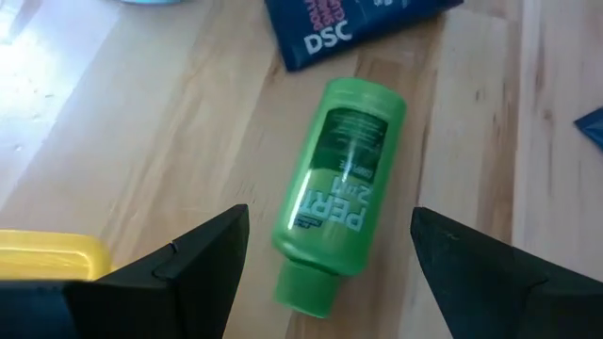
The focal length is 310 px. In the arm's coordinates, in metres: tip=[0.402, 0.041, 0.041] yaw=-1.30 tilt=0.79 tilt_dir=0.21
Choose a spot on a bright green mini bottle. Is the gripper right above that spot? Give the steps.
Bright green mini bottle: pixel (340, 188)
Where the gripper would land: (330, 228)
Gap right in the picture ≈ 0.005 m
Gap up in the picture ≈ 0.015 m
Picture right, in the arm's axes = (cos(yaw), sin(yaw)) = (cos(-1.30), sin(-1.30)) = (0.267, -0.964)
Picture up, in the arm's axes = (-sin(yaw), cos(yaw)) = (0.964, 0.267)
Move = gap right · picture right + gap up · picture up = 0.005 · (0.267, -0.964) + 0.015 · (0.964, 0.267) = (0.016, -0.001) m
Goal = tip + move = (0.402, 0.041) + (0.016, -0.001) = (0.418, 0.040) m
Length of the move = √(0.016² + (-0.001)²) = 0.016 m
Lined up (within 0.02 m)? 0.016 < 0.02, so yes
